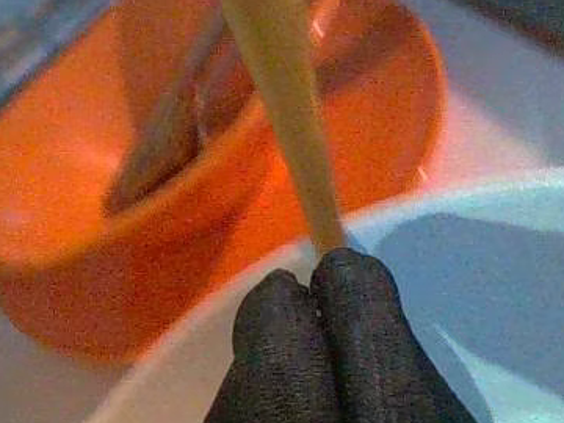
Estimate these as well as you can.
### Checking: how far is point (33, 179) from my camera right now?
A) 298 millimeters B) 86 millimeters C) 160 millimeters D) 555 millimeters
A

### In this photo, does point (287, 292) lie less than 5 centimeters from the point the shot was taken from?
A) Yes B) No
B

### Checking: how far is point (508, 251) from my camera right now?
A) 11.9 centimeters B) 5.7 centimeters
A

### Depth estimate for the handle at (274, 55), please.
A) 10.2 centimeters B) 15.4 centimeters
A

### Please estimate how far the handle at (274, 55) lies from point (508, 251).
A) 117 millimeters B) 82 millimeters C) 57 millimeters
C

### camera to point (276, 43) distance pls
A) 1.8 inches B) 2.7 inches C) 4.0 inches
C

